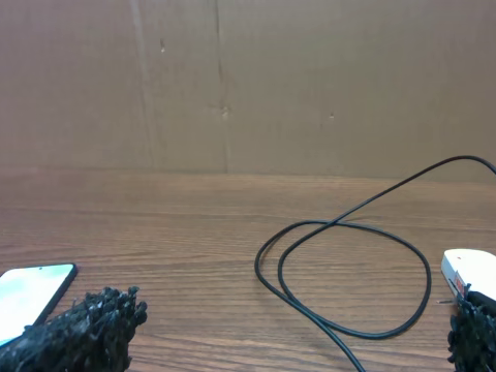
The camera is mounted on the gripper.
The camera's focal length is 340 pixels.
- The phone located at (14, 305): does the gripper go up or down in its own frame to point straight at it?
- It's down.
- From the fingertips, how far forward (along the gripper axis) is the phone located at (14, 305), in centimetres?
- 17.1 cm or so.
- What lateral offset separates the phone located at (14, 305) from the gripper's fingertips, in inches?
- Just about 10.9 in to the left.
